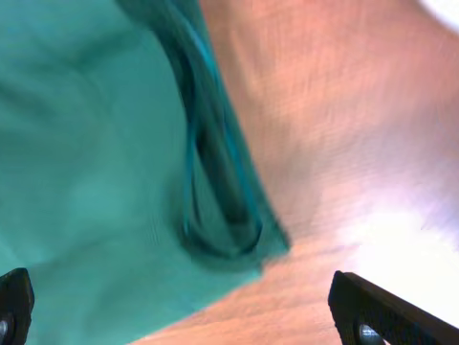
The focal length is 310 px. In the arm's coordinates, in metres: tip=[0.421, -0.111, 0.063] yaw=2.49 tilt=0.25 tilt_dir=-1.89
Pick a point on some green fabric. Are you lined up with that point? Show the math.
Green fabric: pixel (36, 125)
Where the gripper would land: (199, 213)
Error right in the picture: about -0.087 m
Error up in the picture: about 0.045 m
Picture right, in the arm's axes = (cos(yaw), sin(yaw)) = (cos(2.49), sin(2.49)) = (-0.795, 0.606)
Picture up, in the arm's axes = (-sin(yaw), cos(yaw)) = (-0.606, -0.795)
Move = error right * picture right + error up * picture up = -0.087 * (-0.795, 0.606) + 0.045 * (-0.606, -0.795) = (0.042, -0.088) m
New position = tip + move = (0.421, -0.111) + (0.042, -0.088) = (0.463, -0.199) m
Distance to move = sqrt(0.042^2 + (-0.088)^2) = 0.098 m
Lined up (within 0.02 m)? 0.098 >= 0.02, so no
